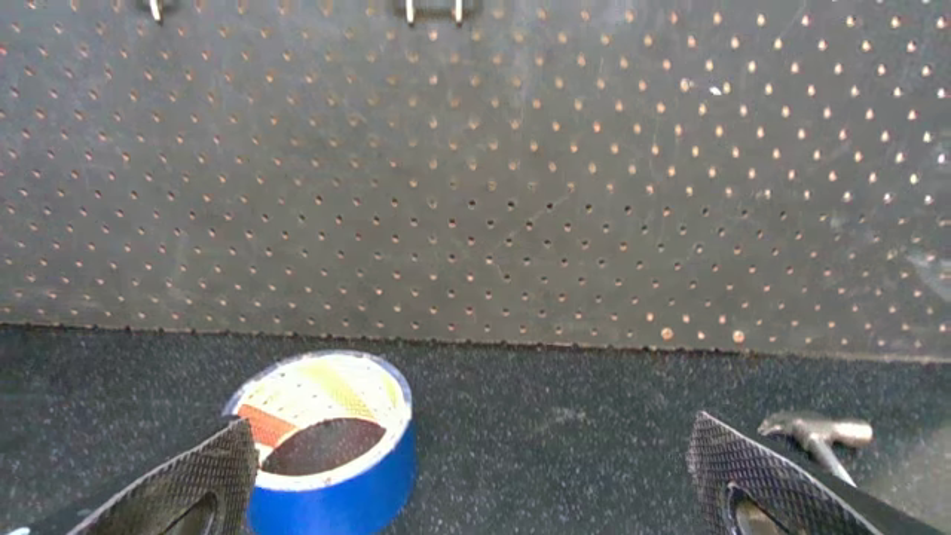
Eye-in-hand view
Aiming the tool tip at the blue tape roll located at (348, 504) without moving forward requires 2.2 in left and 4.7 in down.
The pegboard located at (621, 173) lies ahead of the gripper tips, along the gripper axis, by 9.3 in.
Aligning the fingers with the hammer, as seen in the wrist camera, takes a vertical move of 5.3 in down.
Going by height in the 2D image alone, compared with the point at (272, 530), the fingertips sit higher.
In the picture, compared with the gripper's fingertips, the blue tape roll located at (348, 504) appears lower.
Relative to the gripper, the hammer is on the right.
